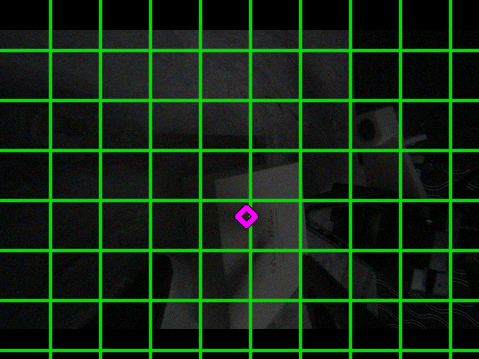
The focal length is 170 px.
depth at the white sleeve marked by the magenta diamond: 0.094m.
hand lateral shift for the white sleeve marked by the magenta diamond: 0.006m right.
